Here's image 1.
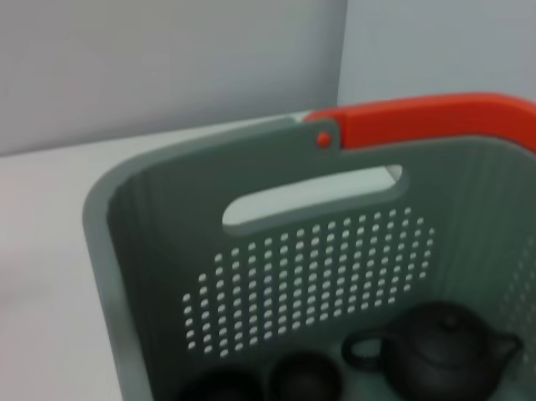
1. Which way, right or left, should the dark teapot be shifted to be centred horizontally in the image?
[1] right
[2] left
[2] left
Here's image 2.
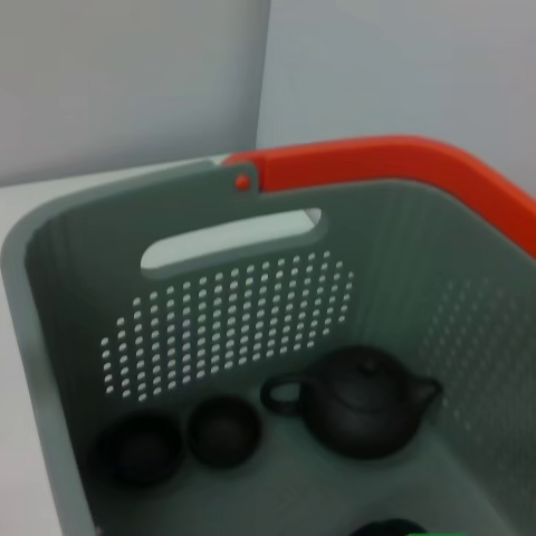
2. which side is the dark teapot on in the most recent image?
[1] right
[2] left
[1] right
